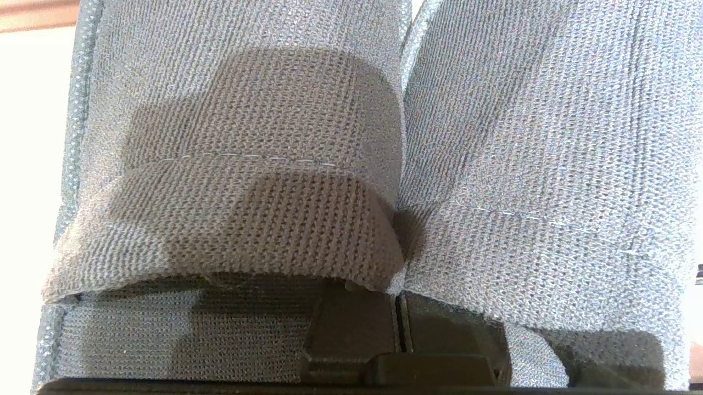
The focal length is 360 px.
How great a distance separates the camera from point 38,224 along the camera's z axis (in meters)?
0.630

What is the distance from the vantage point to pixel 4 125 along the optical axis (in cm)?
61.4

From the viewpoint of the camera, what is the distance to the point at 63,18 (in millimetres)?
555

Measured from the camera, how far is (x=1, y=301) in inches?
25.66

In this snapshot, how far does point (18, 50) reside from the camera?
0.600 m

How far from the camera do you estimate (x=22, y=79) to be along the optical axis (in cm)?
60.4

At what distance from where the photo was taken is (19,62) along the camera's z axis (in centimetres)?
60.2

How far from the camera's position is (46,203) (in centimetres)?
62.1

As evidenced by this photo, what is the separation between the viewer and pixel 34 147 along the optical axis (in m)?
0.614
